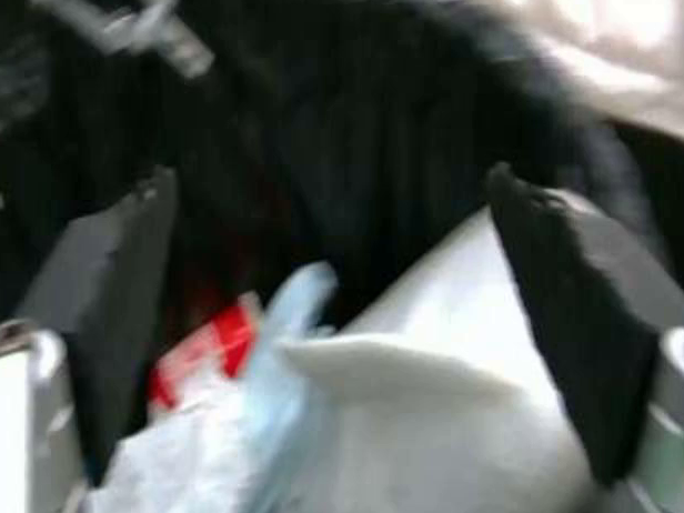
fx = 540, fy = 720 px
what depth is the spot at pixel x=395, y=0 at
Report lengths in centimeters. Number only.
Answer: 26.2
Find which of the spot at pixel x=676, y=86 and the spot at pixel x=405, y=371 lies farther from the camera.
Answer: spot at pixel x=676, y=86
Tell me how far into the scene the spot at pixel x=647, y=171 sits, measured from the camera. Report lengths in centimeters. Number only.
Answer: 67.5
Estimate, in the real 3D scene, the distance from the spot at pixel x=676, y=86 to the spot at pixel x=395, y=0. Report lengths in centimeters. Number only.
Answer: 40.4
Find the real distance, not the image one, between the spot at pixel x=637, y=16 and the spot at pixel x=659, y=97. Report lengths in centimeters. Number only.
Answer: 7.5
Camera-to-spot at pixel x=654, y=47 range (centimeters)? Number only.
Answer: 52.0
